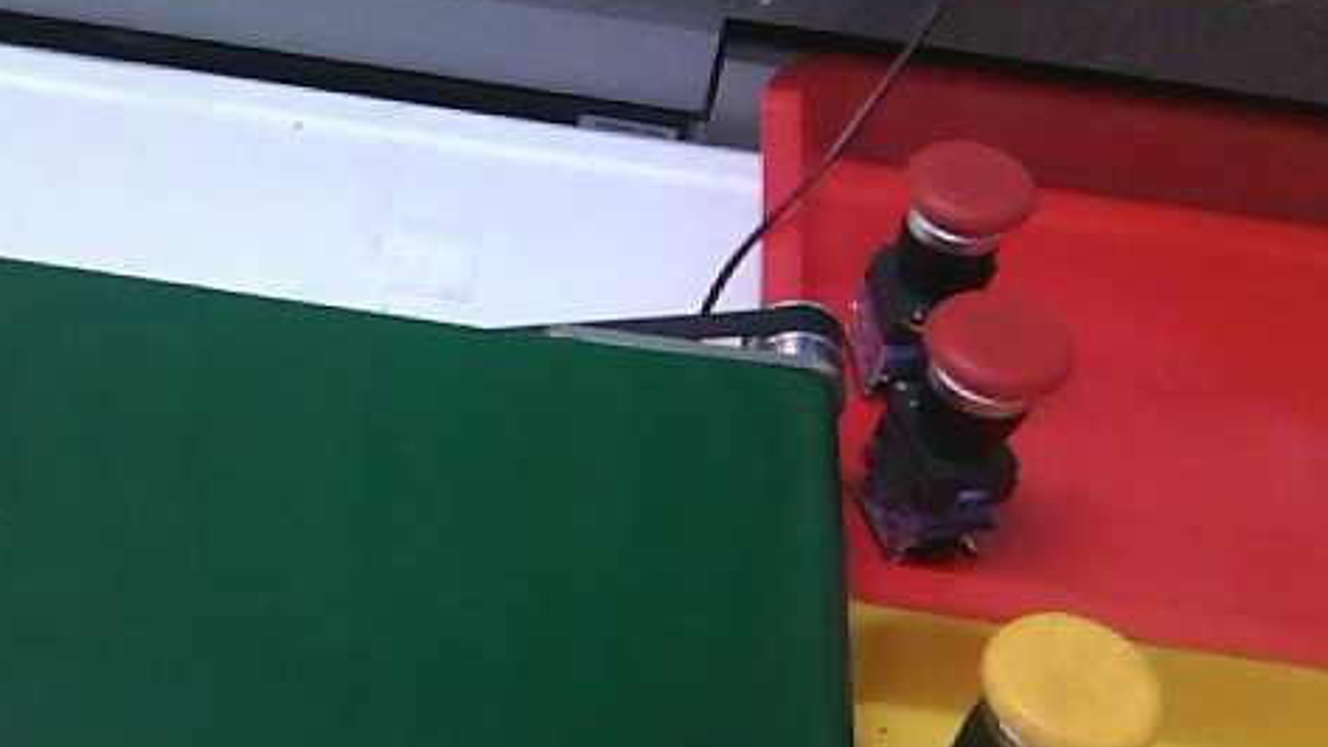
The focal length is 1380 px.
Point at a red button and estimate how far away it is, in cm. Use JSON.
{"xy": [972, 192], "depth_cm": 39.3}
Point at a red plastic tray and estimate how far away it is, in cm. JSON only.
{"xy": [1197, 506], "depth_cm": 42.8}
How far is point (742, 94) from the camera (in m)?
0.521
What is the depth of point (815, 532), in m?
0.325
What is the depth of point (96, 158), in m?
0.506
